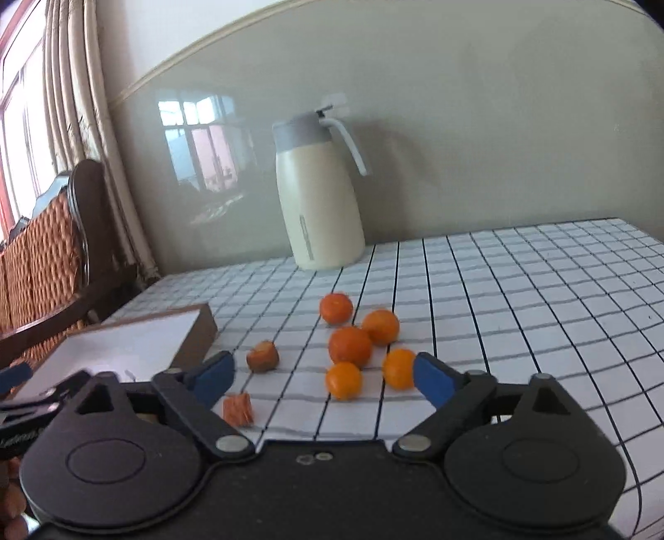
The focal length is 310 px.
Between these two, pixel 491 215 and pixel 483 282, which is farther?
pixel 491 215

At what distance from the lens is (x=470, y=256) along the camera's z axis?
45.5cm

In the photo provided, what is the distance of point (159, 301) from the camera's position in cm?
59.6

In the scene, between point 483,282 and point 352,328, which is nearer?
point 352,328

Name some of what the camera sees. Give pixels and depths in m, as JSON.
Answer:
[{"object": "checked tablecloth", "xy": [519, 291], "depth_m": 0.331}]

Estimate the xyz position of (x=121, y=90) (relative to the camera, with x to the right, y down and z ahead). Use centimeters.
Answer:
(-59.9, -56.2, 62.5)

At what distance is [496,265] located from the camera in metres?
0.405

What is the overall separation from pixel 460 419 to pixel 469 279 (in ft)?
1.202

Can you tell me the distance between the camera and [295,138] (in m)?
0.460

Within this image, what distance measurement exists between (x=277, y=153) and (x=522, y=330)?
44.9 cm

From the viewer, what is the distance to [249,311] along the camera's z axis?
0.460 meters

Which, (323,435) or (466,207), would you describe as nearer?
(323,435)

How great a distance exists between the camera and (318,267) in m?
0.531

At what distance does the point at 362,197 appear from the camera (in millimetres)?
599

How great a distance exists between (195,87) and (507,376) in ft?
2.600

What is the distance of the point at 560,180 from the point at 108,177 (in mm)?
1109

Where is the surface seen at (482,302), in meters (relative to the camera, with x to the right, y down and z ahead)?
(0.185, 0.023, 0.334)

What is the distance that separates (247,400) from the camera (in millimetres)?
250
